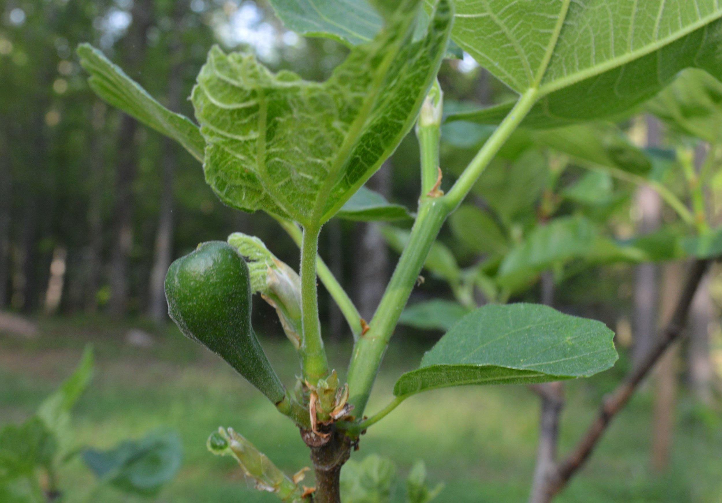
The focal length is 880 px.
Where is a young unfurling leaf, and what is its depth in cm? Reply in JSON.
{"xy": [273, 282], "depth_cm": 22.3}
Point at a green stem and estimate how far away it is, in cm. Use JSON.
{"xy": [416, 259], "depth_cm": 22.6}
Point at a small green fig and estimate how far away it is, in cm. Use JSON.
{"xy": [220, 311], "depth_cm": 20.6}
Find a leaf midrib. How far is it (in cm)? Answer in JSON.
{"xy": [354, 133], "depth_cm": 18.8}
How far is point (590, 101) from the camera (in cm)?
27.3
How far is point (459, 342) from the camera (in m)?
0.227
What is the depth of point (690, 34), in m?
0.251
